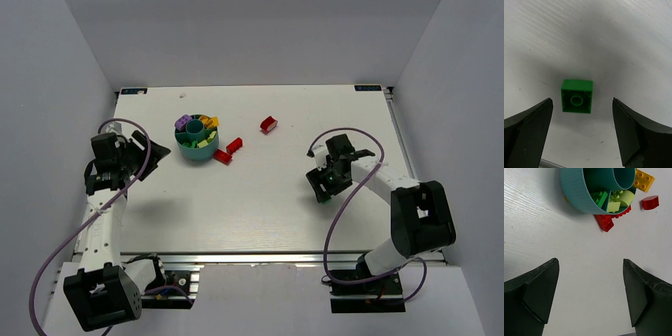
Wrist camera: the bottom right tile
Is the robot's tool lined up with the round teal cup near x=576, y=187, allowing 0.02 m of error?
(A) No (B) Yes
(A)
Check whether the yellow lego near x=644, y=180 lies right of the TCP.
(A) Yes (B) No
(A)
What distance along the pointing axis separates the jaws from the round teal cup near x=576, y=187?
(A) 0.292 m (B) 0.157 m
(B)
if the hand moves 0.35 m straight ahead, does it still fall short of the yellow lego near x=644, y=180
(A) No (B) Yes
(A)
